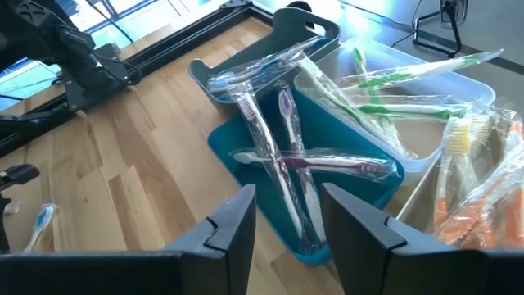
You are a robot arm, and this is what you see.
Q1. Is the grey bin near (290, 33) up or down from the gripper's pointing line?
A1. Up.

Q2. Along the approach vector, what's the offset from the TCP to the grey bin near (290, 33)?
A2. 38.9 centimetres.

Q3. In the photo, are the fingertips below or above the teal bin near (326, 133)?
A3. Below.

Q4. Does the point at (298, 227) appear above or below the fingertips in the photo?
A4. Below.

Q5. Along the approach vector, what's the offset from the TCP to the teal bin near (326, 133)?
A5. 18.8 centimetres.

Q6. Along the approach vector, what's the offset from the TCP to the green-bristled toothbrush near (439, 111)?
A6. 16.5 centimetres.

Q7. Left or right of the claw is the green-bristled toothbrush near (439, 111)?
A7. Right.

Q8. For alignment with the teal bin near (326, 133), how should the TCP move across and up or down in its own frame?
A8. Right by 5.5 centimetres; down by 3.5 centimetres.

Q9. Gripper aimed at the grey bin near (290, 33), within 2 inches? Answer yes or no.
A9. No.

